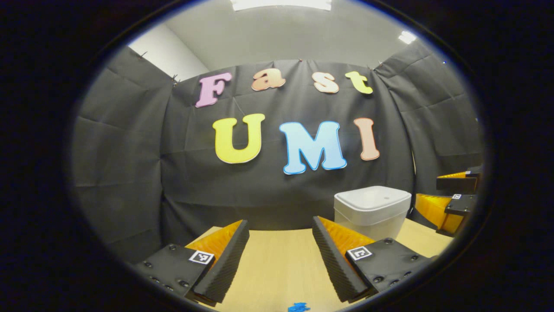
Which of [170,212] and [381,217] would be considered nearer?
[381,217]

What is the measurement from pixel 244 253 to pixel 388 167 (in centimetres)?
111.6

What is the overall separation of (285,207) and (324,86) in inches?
40.53

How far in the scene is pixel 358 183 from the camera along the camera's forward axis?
77.6cm

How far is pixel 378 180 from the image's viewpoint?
78.2 cm

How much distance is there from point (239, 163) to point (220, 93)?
64.5 cm

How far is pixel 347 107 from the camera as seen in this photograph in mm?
852

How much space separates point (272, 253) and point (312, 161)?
0.603 meters

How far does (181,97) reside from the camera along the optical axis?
2.924ft

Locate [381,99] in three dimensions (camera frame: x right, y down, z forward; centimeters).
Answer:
(95.7, -62.2, 85.6)

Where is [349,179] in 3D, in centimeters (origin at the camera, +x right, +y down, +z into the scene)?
(46.8, 13.5, 77.8)

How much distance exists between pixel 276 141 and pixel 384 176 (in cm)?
84.6

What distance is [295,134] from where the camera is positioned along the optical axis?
0.819m

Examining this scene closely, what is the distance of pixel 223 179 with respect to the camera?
80.9cm

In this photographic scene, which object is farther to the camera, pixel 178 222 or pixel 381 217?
pixel 178 222

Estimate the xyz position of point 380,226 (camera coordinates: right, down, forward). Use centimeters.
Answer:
(28.7, 20.5, 25.8)

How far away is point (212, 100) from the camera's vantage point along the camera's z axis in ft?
2.921

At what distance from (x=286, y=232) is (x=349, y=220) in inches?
19.17

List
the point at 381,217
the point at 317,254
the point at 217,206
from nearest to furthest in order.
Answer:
the point at 381,217 < the point at 317,254 < the point at 217,206

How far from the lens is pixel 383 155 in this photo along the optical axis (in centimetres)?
80.1

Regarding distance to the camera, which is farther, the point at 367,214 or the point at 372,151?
the point at 372,151

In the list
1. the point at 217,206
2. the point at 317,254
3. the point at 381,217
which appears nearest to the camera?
the point at 381,217

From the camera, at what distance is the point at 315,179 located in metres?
0.778
